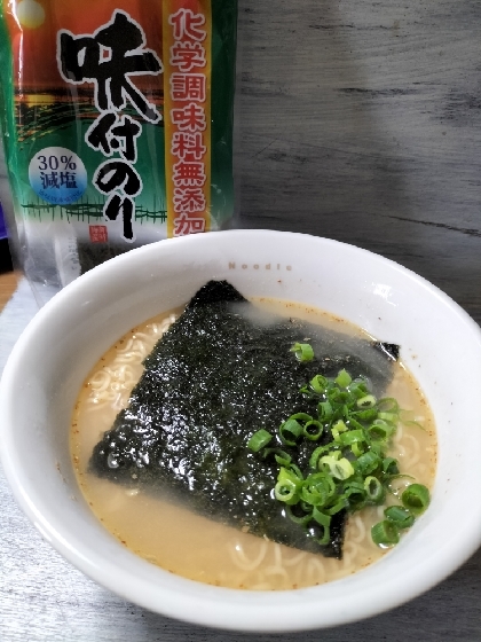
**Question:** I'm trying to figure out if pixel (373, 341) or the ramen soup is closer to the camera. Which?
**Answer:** ramen soup

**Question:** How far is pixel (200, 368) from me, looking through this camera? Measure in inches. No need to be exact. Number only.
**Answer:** 16

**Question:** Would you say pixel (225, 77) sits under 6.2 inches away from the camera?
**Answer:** no

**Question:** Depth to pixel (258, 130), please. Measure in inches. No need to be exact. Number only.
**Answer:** 17

